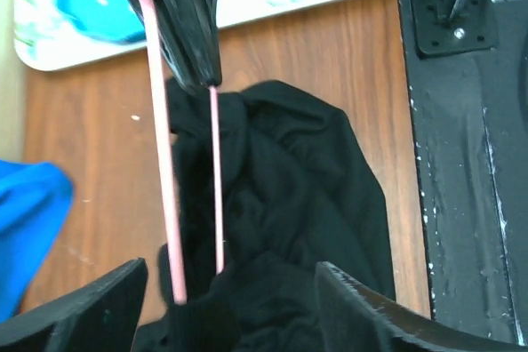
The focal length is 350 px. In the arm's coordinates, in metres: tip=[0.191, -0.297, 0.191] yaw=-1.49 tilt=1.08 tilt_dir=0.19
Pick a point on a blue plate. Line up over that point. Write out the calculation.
Blue plate: at (100, 18)
Going straight down, the gripper lands at: (270, 280)
Error right in the picture ~ -0.193 m
Error up in the picture ~ 0.294 m
Picture right, in the arm's axes = (cos(yaw), sin(yaw)) = (cos(-1.49), sin(-1.49)) = (0.081, -0.997)
Picture up, in the arm's axes = (-sin(yaw), cos(yaw)) = (0.997, 0.081)
Move = error right * picture right + error up * picture up = -0.193 * (0.081, -0.997) + 0.294 * (0.997, 0.081) = (0.277, 0.216) m
New position = tip + move = (0.191, -0.297) + (0.277, 0.216) = (0.468, -0.081) m
Distance to move = sqrt(0.277**2 + 0.216**2) = 0.351 m
Lined up to begin with (within 0.02 m)? 0.351 >= 0.02, so no
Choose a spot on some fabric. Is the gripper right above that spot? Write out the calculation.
Fabric: at (13, 204)
Going straight down, the gripper lands at: (270, 280)
Error right in the picture ~ -0.244 m
Error up in the picture ~ 0.070 m
Picture right, in the arm's axes = (cos(yaw), sin(yaw)) = (cos(-1.49), sin(-1.49)) = (0.081, -0.997)
Picture up, in the arm's axes = (-sin(yaw), cos(yaw)) = (0.997, 0.081)
Move = error right * picture right + error up * picture up = -0.244 * (0.081, -0.997) + 0.070 * (0.997, 0.081) = (0.050, 0.249) m
New position = tip + move = (0.191, -0.297) + (0.050, 0.249) = (0.241, -0.048) m
Distance to move = sqrt(0.050**2 + 0.249**2) = 0.254 m
Lined up (within 0.02 m)? 0.254 >= 0.02, so no
